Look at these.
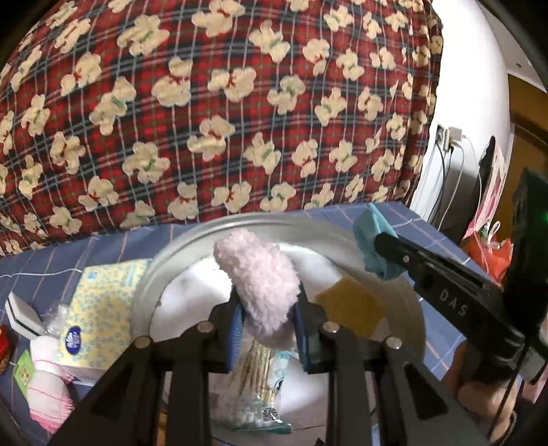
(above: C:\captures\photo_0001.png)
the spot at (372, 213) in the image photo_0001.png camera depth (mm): 179
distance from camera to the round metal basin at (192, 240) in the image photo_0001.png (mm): 239
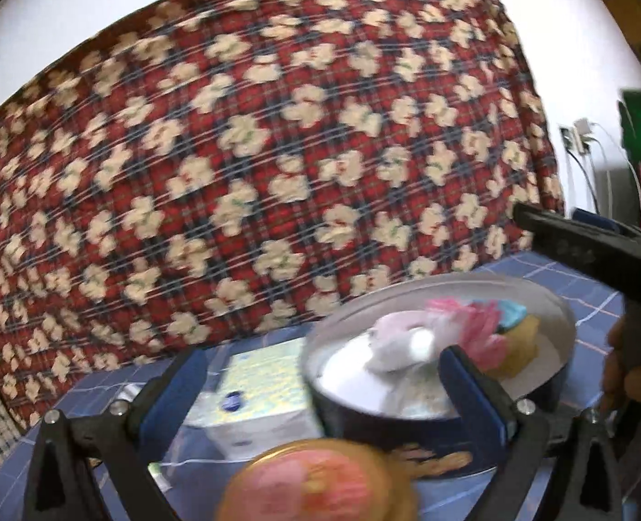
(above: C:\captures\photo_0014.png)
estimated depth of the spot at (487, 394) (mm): 71
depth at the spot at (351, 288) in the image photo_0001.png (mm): 194
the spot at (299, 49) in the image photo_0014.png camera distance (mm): 389
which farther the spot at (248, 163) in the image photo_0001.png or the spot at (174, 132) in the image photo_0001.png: spot at (248, 163) in the image photo_0001.png
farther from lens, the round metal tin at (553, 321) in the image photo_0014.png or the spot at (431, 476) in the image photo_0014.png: round metal tin at (553, 321) in the image photo_0014.png
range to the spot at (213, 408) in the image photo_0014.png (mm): 209
